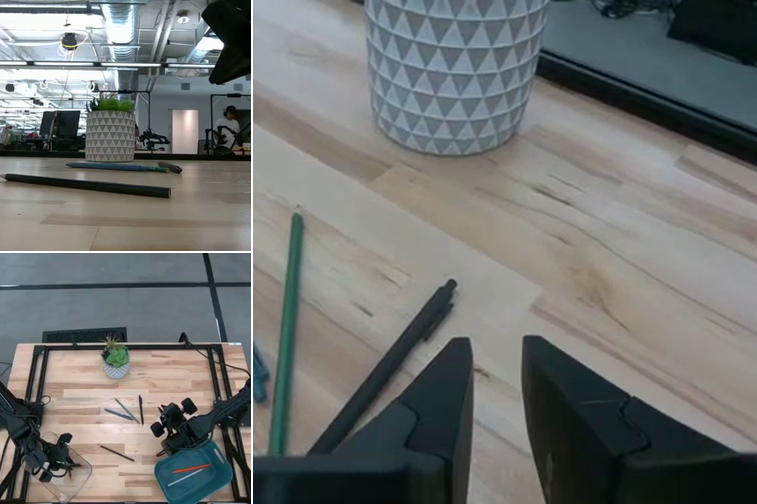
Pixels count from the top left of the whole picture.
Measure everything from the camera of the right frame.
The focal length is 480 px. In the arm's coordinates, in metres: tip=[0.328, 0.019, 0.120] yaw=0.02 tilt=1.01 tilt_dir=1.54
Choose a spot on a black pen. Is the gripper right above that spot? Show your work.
Black pen: pixel (390, 370)
Going straight down, the gripper lands at: (447, 497)
Offset right in the image ≈ -0.031 m
Offset up in the image ≈ 0.062 m
Image right, in the arm's axes = (cos(yaw), sin(yaw)) = (cos(0.02), sin(0.02)) = (1.000, 0.020)
Image up, in the arm's axes = (-sin(yaw), cos(yaw)) = (-0.020, 1.000)
Move = offset right * image right + offset up * image up = -0.031 * (1.000, 0.020) + 0.062 * (-0.020, 1.000) = (-0.032, 0.061) m
New position = tip + move = (0.328, 0.019) + (-0.032, 0.061) = (0.296, 0.080) m
Distance to move = sqrt((-0.032)^2 + 0.061^2) = 0.069 m
Lined up (within 0.02 m)? 0.069 >= 0.02, so no
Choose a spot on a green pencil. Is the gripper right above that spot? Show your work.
Green pencil: pixel (283, 335)
Going straight down, the gripper lands at: (447, 497)
Offset right in the image ≈ -0.092 m
Offset up in the image ≈ 0.083 m
Image right, in the arm's axes = (cos(yaw), sin(yaw)) = (cos(0.02), sin(0.02)) = (1.000, 0.020)
Image up, in the arm's axes = (-sin(yaw), cos(yaw)) = (-0.020, 1.000)
Move = offset right * image right + offset up * image up = -0.092 * (1.000, 0.020) + 0.083 * (-0.020, 1.000) = (-0.094, 0.081) m
New position = tip + move = (0.328, 0.019) + (-0.094, 0.081) = (0.234, 0.100) m
Distance to move = sqrt((-0.094)^2 + 0.081^2) = 0.124 m
Lined up (within 0.02 m)? 0.124 >= 0.02, so no
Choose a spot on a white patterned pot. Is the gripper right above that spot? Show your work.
White patterned pot: pixel (452, 67)
Going straight down, the gripper lands at: (447, 497)
Offset right in the image ≈ -0.003 m
Offset up in the image ≈ 0.251 m
Image right, in the arm's axes = (cos(yaw), sin(yaw)) = (cos(0.02), sin(0.02)) = (1.000, 0.020)
Image up, in the arm's axes = (-sin(yaw), cos(yaw)) = (-0.020, 1.000)
Move = offset right * image right + offset up * image up = -0.003 * (1.000, 0.020) + 0.251 * (-0.020, 1.000) = (-0.008, 0.251) m
New position = tip + move = (0.328, 0.019) + (-0.008, 0.251) = (0.320, 0.270) m
Distance to move = sqrt((-0.008)^2 + 0.251^2) = 0.251 m
Lined up (within 0.02 m)? 0.251 >= 0.02, so no
